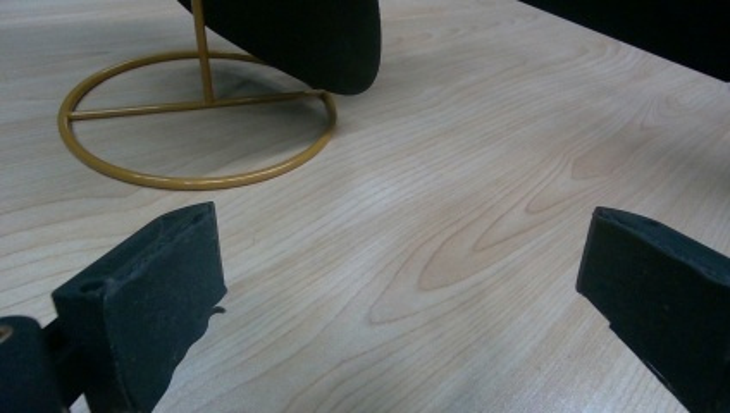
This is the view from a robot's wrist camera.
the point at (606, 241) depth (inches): 3.0
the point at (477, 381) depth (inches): 5.3
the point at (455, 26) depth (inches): 17.3
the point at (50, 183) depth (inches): 6.9
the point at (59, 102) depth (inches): 8.7
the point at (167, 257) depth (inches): 2.8
